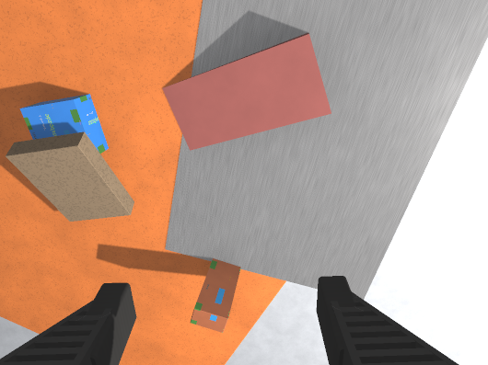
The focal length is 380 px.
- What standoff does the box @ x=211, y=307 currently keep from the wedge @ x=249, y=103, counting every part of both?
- ~167mm.
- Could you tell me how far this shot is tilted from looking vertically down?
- ~24 degrees.
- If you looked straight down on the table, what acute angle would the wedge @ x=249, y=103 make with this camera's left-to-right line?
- ~21 degrees.
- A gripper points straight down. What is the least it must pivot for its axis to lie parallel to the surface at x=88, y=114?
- ~0 degrees.
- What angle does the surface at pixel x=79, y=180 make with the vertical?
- ~64 degrees.
